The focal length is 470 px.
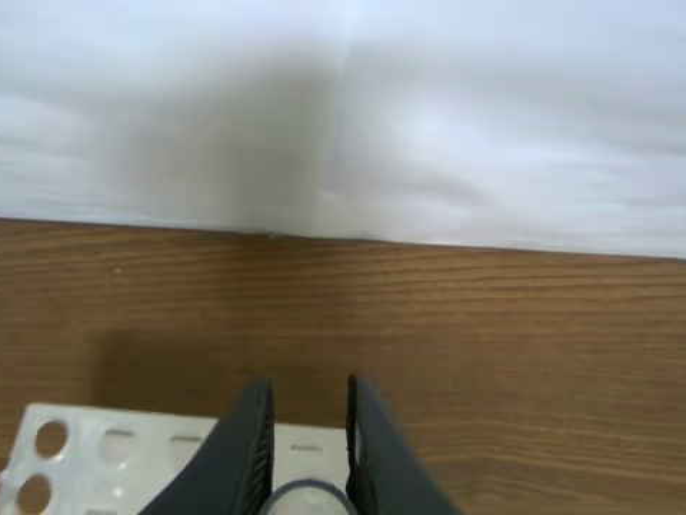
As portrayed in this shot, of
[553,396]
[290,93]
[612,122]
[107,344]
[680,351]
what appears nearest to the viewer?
[290,93]

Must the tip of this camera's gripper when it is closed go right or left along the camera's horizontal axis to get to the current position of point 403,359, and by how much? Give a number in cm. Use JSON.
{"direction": "right", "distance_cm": 5.0}

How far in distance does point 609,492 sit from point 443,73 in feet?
0.932

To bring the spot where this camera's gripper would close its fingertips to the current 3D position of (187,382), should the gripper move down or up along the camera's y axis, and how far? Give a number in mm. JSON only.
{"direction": "down", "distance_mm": 53}

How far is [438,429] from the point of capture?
1.045 ft

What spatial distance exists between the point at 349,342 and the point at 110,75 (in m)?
0.225

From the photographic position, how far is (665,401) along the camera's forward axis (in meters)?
0.348

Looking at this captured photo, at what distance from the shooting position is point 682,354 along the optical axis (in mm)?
367

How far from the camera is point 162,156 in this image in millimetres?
298

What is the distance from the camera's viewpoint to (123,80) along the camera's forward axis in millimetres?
244

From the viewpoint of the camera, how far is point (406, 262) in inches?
14.75

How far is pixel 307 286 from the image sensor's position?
353 mm

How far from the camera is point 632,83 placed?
25.2 cm

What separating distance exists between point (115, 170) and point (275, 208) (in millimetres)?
114

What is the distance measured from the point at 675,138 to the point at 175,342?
1.113 ft

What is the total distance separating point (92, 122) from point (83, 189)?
3.00 inches

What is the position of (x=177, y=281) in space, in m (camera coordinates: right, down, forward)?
(-0.123, 0.018, 0.341)

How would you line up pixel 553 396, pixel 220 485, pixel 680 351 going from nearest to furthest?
pixel 220 485, pixel 553 396, pixel 680 351

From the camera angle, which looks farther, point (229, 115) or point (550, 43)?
point (229, 115)

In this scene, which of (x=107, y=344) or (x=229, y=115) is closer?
(x=229, y=115)

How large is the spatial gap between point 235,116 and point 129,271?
15.2 centimetres

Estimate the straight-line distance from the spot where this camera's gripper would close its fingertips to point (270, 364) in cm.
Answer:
23.1

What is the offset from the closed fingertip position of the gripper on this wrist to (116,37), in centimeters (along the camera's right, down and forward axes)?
(-10.4, -13.9, 12.2)

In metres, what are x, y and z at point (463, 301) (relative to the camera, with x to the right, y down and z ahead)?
(0.092, 0.034, 0.366)

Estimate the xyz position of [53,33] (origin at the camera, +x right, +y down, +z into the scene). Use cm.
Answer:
(-14.1, -10.9, 21.7)

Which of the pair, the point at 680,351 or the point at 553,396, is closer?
the point at 553,396

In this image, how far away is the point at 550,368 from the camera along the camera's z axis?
0.349 m
